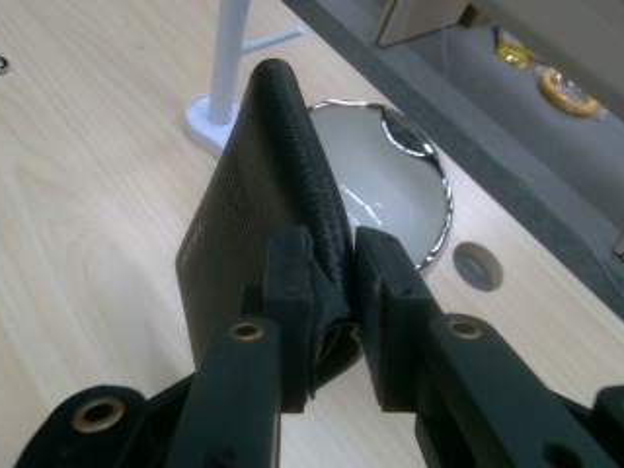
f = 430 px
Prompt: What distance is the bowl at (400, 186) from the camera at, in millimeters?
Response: 282mm.

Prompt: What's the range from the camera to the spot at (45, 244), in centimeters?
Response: Approximately 27.4cm.

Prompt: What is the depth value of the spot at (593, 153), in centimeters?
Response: The camera is 184.4cm from the spot at (593, 153).

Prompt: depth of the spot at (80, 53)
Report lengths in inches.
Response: 14.7in from the camera.

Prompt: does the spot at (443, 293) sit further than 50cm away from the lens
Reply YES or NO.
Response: NO

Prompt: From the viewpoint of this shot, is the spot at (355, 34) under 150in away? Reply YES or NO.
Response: YES

